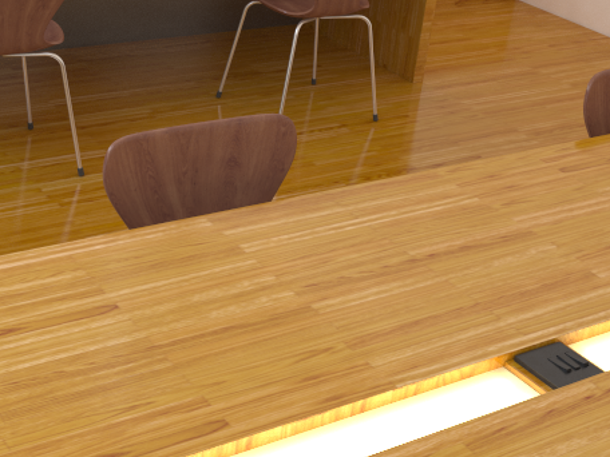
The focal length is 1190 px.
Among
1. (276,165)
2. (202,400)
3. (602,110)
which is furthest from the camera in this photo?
(602,110)

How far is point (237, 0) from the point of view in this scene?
15.4ft

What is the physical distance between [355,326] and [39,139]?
213cm

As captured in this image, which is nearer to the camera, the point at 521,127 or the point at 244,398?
the point at 244,398

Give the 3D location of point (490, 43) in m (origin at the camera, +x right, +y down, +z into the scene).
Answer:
(0.78, -0.78, 4.99)

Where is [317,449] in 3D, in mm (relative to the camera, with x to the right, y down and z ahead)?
(15, 268, 1468)

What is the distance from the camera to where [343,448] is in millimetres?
1477

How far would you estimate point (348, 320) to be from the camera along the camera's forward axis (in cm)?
170

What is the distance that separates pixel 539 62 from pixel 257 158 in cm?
295

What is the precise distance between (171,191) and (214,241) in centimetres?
22

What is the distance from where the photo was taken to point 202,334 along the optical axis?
5.32ft

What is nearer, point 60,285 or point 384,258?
point 60,285

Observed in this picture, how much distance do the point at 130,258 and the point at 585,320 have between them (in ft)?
2.23

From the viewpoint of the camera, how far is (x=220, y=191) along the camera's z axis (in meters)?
2.11

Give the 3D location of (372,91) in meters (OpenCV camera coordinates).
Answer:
(0.23, -0.46, 3.99)

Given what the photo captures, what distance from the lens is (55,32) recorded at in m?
3.28

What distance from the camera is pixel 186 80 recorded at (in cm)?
418

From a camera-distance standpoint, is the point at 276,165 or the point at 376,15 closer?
the point at 276,165

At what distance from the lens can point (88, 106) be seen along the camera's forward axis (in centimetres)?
386

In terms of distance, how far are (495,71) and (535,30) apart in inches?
27.0

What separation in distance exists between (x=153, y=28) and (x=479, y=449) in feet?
10.9

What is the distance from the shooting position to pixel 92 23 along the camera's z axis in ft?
14.3

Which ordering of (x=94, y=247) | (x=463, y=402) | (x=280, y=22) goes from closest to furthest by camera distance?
(x=463, y=402), (x=94, y=247), (x=280, y=22)
